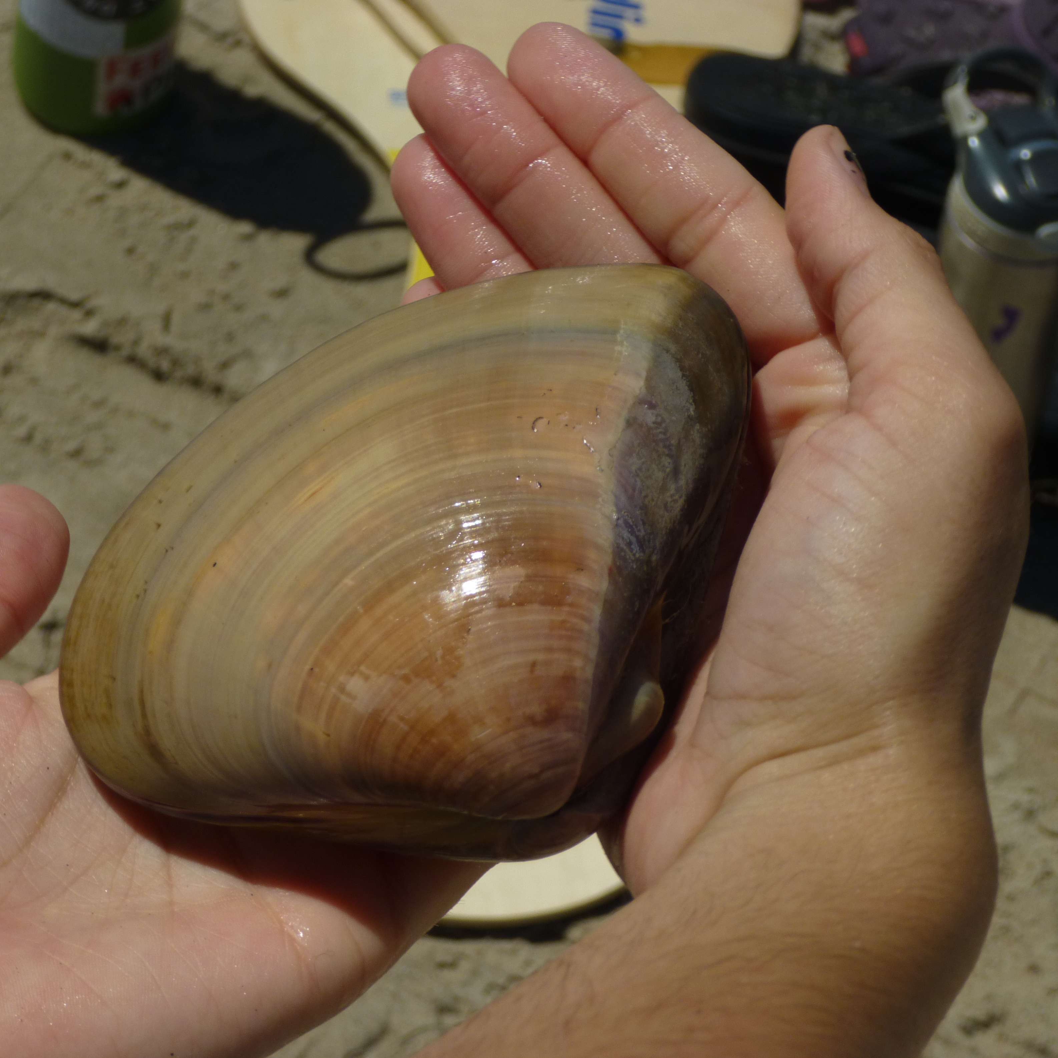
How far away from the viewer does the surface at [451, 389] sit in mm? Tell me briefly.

Around 323 mm.

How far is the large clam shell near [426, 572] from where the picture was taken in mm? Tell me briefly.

Estimated at 304 mm.

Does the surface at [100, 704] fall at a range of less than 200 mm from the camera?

No.

